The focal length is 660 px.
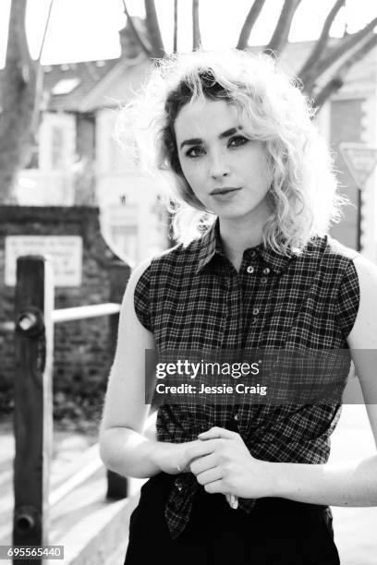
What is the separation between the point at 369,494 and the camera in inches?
50.0

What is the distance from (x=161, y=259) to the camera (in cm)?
158

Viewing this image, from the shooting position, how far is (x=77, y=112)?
22406 millimetres

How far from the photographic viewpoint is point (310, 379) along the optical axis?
1.36m

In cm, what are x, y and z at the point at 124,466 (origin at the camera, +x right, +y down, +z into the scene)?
(-15, 42, 148)

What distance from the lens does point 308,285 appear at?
4.52 feet

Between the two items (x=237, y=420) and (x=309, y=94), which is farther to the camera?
(x=309, y=94)

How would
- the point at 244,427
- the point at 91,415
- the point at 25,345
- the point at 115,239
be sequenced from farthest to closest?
the point at 115,239 > the point at 91,415 > the point at 25,345 > the point at 244,427

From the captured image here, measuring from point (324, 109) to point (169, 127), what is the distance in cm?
1586

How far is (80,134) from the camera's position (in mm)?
22344

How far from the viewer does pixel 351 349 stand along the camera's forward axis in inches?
52.8

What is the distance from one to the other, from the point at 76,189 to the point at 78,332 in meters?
15.0

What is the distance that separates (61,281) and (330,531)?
560cm

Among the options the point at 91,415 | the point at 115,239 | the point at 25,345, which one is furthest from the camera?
the point at 115,239

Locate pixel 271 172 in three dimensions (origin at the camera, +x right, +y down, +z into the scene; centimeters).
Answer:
(18, -25, 146)

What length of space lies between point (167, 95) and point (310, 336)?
25.6 inches

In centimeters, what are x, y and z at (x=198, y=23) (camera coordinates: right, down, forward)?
(7, -192, 486)

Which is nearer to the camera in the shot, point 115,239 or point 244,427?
point 244,427

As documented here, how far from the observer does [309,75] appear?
628 centimetres

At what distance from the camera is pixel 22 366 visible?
7.63 ft

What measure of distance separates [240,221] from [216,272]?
13 cm

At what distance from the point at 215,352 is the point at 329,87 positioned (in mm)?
5713

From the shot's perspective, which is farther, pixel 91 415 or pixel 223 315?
pixel 91 415
